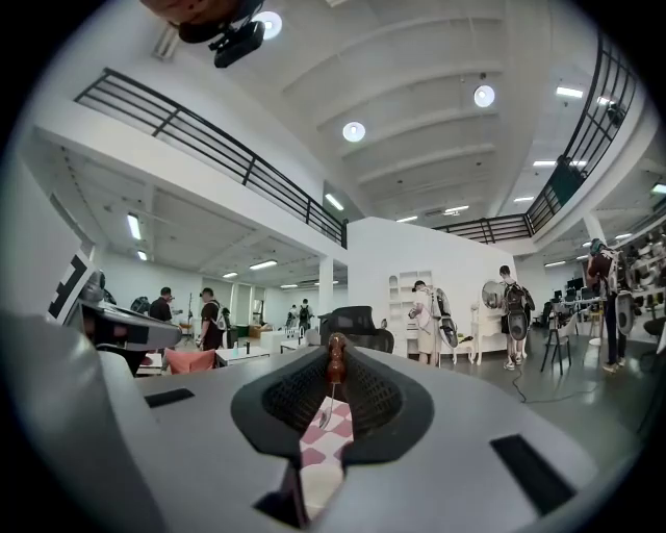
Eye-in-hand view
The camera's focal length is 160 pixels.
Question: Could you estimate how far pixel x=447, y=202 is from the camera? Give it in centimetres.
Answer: about 640 cm

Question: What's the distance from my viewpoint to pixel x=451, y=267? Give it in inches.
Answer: about 121 in

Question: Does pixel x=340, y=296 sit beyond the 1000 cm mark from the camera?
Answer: no

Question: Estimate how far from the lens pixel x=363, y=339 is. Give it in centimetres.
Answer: about 90 cm

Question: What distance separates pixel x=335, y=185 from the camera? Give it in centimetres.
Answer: about 498 cm

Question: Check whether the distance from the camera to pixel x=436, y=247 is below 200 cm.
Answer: no

